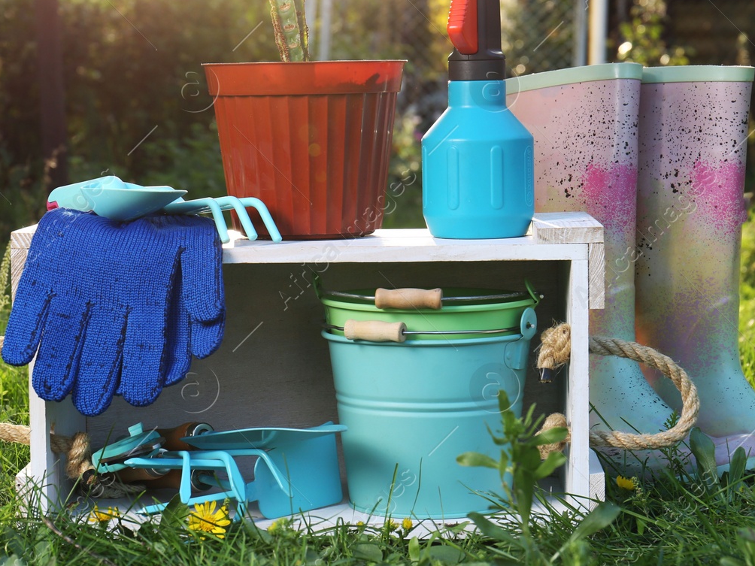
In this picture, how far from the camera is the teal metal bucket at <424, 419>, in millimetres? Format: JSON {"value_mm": 1096}
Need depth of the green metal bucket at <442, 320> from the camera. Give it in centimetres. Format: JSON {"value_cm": 107.9}
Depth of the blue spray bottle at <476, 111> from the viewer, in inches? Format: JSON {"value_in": 43.0}
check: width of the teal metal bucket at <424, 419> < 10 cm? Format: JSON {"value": false}
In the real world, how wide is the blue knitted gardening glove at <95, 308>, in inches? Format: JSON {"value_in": 4.6}
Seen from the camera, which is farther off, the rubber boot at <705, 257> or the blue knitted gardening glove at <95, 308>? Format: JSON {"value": "rubber boot"}
